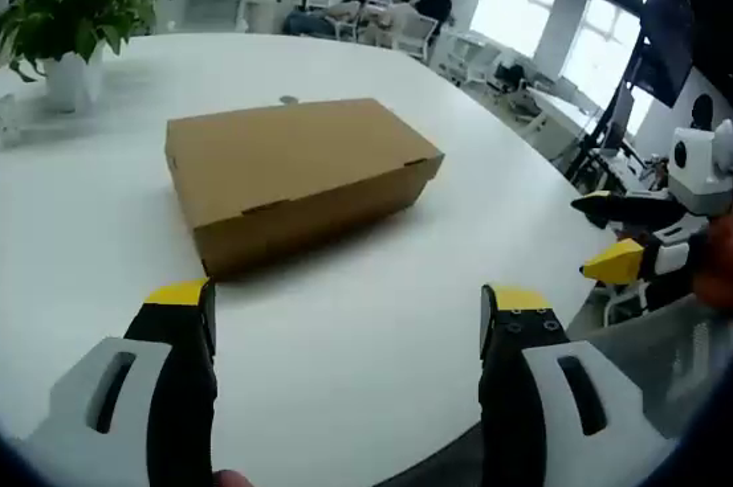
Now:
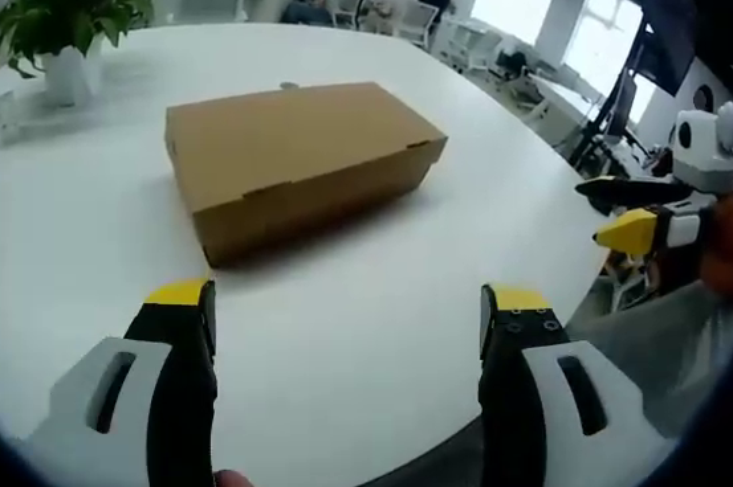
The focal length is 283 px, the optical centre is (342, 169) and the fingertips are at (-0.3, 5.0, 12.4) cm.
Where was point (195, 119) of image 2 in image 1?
[196, 133]
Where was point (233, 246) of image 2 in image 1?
[233, 260]
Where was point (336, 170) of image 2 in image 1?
[334, 187]
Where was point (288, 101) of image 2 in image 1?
[288, 116]
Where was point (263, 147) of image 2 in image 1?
[263, 163]
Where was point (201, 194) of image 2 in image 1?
[203, 209]
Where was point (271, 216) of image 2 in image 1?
[271, 232]
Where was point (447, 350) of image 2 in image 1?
[445, 358]
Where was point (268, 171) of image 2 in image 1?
[268, 186]
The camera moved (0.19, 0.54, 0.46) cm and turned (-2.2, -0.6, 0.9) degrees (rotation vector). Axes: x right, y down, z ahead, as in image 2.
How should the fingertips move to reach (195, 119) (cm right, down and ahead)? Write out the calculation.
Same point in image 1: (196, 133)
Lens distortion: too large to triangulate
Depth ≈ 25.1 cm
Right of the camera ≈ -14.7 cm
Down from the camera ≈ -5.0 cm
From the fingertips = (right, down, depth) − fingertips = (-14.7, -5.0, 25.1) − (-0.3, 5.0, 12.4) = (-14.4, -10.0, 12.7) cm
Between the fingers? no
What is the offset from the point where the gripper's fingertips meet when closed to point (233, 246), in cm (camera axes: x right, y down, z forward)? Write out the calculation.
Same point in image 1: (233, 260)
Lens distortion: small
With the camera's turn undone = (233, 260) rotated by (2.2, 0.6, -0.9) degrees = (239, 249)
Parallax in x = 239 − 233 = 6 px, too small to triangulate
Depth ≈ 23.0 cm
Right of the camera ≈ -9.6 cm
Down from the camera ≈ 6.8 cm
From the fingertips = (right, down, depth) − fingertips = (-9.6, 6.8, 23.0) − (-0.3, 5.0, 12.4) = (-9.3, 1.8, 10.6) cm
Between the fingers? no
